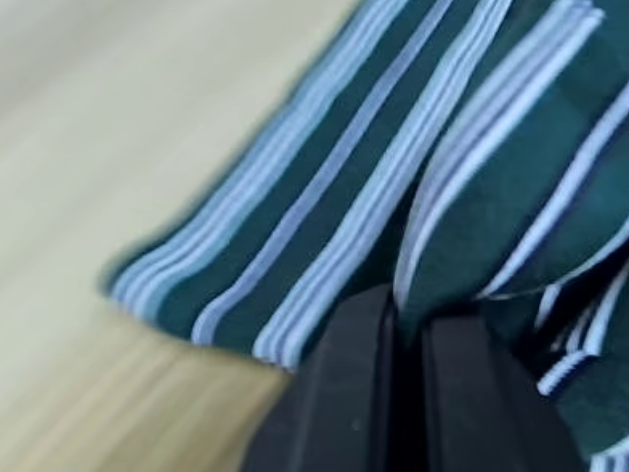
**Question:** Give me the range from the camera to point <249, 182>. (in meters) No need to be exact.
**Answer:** About 0.15 meters

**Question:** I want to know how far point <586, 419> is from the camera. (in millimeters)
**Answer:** About 84 millimeters

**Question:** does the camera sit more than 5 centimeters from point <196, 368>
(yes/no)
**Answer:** Yes

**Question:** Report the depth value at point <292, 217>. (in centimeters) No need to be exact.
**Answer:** About 14 centimeters

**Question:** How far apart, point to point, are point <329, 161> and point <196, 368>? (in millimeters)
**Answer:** About 69 millimeters

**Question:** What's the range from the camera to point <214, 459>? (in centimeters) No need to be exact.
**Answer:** About 11 centimeters

